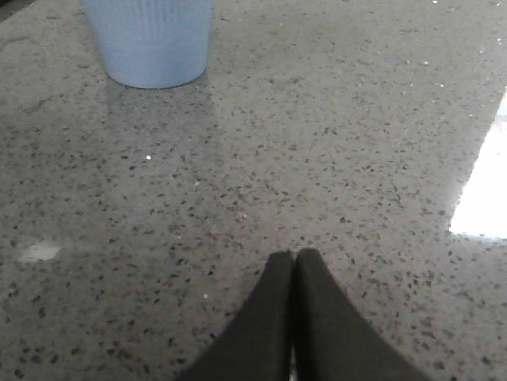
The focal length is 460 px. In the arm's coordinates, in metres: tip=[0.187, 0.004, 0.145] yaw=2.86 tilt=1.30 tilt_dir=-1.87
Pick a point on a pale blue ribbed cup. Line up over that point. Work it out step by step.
Pale blue ribbed cup: pixel (144, 11)
Going straight down, the gripper lands at: (296, 354)
Gap right in the image ≈ -0.071 m
Gap up in the image ≈ 0.142 m
Image right, in the arm's axes = (cos(yaw), sin(yaw)) = (cos(2.86), sin(2.86)) = (-0.961, 0.278)
Image up, in the arm's axes = (-sin(yaw), cos(yaw)) = (-0.278, -0.961)
Move = gap right × image right + gap up × image up = -0.071 × (-0.961, 0.278) + 0.142 × (-0.278, -0.961) = (0.029, -0.156) m
New position = tip + move = (0.187, 0.004) + (0.029, -0.156) = (0.216, -0.152) m
Length of the move = √(0.029² + (-0.156)²) = 0.159 m
Lined up before moving (within 0.02 m)? 0.159 ≥ 0.02, so no
